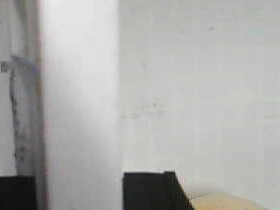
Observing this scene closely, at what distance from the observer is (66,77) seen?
0.086 meters

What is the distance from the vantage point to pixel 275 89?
0.376m

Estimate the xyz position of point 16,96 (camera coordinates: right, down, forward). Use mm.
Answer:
(-35, -2, 133)

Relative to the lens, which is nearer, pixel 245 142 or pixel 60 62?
pixel 60 62

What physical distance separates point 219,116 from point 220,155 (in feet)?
0.092

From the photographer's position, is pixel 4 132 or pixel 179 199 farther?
pixel 4 132

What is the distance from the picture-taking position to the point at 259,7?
1.185 ft

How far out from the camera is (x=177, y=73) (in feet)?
1.120

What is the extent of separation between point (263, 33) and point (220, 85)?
5.1cm

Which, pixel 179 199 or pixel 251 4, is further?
pixel 251 4

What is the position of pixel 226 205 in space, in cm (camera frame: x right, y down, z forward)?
(5.4, 6.5, 32.8)

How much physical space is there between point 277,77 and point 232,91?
40 millimetres

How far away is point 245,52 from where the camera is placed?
0.362 m

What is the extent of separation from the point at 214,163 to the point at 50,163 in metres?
0.286

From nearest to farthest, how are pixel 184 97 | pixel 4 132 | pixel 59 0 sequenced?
pixel 59 0, pixel 4 132, pixel 184 97

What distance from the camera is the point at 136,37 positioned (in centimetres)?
32.6

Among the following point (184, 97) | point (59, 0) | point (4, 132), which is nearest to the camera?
point (59, 0)

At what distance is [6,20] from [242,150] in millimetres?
266

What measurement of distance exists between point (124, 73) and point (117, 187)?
239 mm

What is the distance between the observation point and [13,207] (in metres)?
0.094

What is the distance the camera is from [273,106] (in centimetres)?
37.7

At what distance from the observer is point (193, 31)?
0.343 metres

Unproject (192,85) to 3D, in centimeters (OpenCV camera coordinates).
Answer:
(3.6, -1.4, 34.7)
